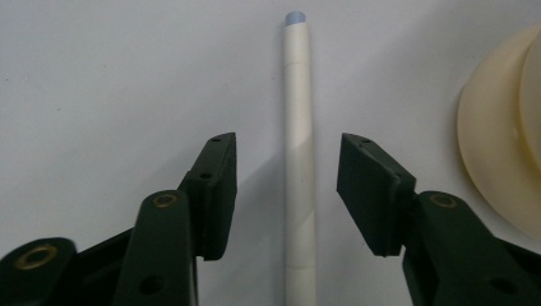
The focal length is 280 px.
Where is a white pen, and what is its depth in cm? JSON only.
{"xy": [299, 171], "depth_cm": 12.6}
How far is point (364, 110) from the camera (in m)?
0.135
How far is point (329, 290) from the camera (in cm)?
12.3
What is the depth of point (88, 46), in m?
0.140
